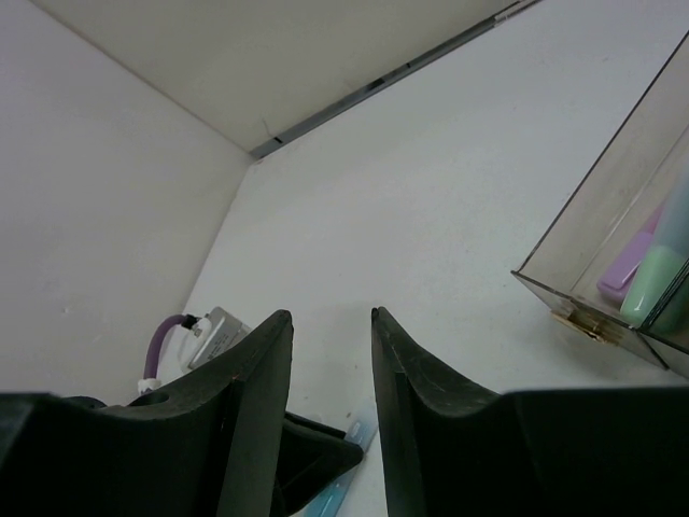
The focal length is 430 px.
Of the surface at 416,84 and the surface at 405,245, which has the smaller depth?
the surface at 405,245
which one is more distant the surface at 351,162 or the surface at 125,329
the surface at 125,329
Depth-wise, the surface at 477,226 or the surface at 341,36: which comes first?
the surface at 477,226
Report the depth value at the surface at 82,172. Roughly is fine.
roughly 75 cm
